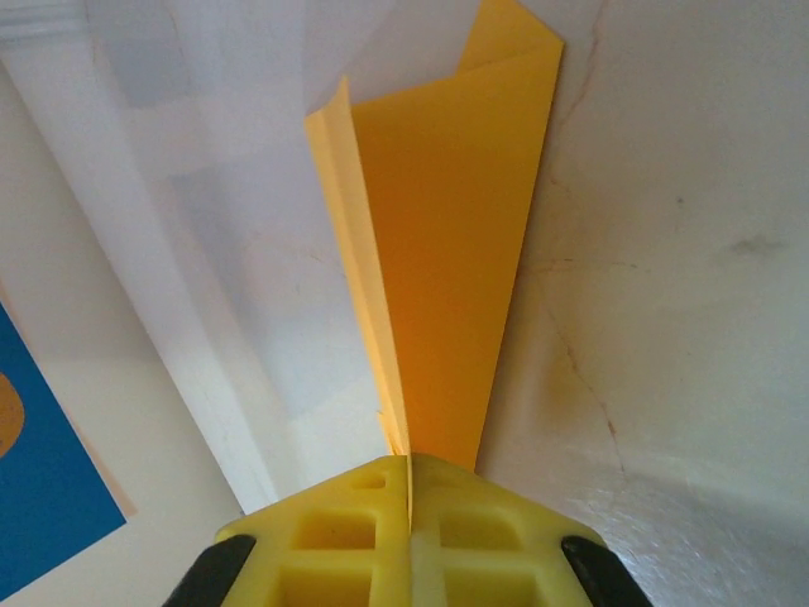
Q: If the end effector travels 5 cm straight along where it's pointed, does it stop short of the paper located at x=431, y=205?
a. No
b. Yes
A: a
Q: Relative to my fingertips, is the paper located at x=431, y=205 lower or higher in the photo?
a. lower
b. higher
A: b
